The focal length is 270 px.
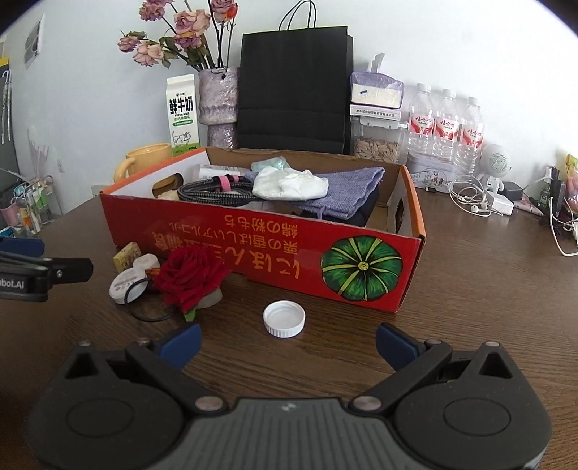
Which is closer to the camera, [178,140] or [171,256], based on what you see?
[171,256]

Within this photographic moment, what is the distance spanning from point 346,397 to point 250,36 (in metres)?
0.68

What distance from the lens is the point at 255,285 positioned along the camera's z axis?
23.0cm

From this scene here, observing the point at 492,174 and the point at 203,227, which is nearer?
the point at 203,227

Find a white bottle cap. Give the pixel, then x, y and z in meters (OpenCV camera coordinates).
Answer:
[284,319], at (-0.004, 0.042, 0.190)

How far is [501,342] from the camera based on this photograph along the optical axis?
0.553 ft

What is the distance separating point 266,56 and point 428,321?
0.60 metres

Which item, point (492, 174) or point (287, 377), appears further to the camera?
point (492, 174)

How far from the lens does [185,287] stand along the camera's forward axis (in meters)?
0.18

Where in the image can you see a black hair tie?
[145, 304]

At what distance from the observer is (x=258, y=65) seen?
48.5 cm

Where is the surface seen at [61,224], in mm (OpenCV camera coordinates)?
(-411, -66, 351)

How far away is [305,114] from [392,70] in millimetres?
245

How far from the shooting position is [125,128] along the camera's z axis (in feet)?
2.67

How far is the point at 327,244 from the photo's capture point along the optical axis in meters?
0.19

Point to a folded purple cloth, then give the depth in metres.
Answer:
[347,188], 0.255 metres

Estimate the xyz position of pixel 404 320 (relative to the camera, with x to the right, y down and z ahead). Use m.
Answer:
(0.092, 0.048, 0.198)

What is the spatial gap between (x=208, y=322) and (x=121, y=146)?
104.8cm

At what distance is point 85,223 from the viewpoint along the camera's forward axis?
0.34m

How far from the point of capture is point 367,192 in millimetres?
250
